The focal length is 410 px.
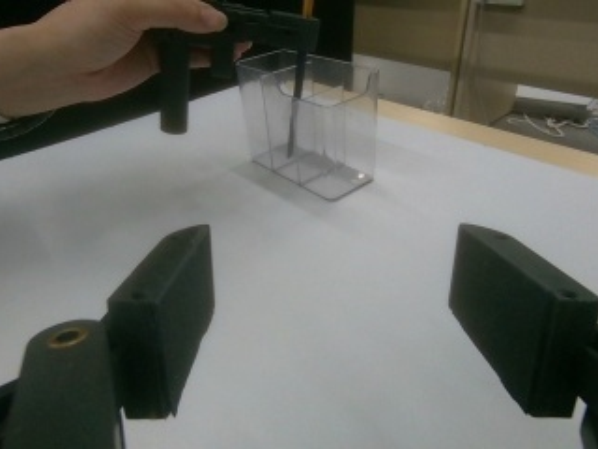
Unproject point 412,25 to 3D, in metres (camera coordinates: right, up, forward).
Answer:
(0.464, 0.818, 1.663)

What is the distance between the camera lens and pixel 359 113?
0.33 metres

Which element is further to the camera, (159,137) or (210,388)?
(159,137)

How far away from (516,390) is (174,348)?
66 millimetres

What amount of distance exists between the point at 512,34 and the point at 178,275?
1739 millimetres

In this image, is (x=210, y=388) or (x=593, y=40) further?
(x=593, y=40)

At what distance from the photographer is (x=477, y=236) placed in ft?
0.31

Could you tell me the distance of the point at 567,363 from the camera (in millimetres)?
72

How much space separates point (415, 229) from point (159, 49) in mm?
245

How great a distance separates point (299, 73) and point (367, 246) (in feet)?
0.53

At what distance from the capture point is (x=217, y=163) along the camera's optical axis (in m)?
0.43

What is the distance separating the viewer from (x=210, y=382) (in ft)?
0.72

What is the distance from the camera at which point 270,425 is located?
199 millimetres

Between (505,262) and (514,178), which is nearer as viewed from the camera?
(505,262)

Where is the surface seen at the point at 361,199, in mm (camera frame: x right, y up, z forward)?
(55, 22, 357)

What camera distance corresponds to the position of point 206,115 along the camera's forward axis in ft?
1.76

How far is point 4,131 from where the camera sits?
1.000ft
